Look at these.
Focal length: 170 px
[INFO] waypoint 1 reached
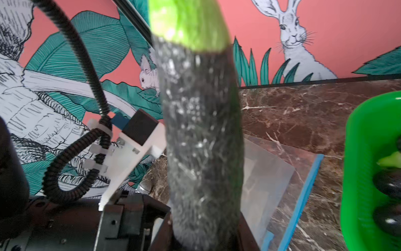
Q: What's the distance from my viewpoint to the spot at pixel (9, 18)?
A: 48.1 centimeters
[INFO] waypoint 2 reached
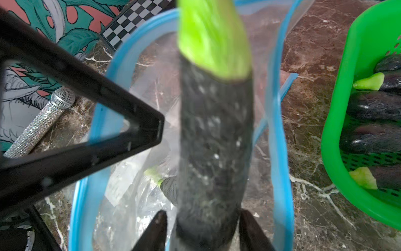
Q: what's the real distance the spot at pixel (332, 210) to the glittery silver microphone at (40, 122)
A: 65.7 centimeters
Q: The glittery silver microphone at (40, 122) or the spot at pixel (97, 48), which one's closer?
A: The glittery silver microphone at (40, 122)
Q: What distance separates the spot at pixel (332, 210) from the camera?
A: 24.3 centimeters
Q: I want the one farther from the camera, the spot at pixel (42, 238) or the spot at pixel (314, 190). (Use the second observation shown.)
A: The spot at pixel (42, 238)
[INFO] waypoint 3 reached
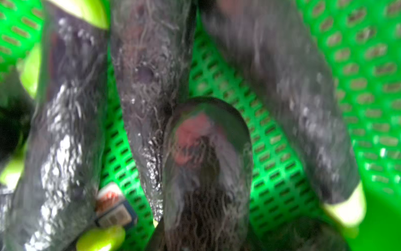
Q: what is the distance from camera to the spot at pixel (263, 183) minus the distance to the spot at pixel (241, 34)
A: 4.5 centimeters
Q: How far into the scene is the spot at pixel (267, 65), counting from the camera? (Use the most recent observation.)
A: 7.5 centimeters
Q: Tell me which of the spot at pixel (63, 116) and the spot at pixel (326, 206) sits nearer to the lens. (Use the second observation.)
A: The spot at pixel (326, 206)
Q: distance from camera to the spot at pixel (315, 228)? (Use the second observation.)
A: 24.2 centimeters
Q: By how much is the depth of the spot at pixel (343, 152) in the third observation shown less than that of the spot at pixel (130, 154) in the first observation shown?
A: 7.5 centimeters
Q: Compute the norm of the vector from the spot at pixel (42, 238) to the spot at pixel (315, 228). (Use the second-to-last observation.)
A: 50.7 centimeters
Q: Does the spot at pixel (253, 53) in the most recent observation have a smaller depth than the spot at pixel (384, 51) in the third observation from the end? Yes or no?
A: Yes
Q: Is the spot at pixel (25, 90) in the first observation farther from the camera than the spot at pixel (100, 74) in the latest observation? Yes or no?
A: Yes
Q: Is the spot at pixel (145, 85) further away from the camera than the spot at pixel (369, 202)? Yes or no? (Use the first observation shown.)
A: Yes
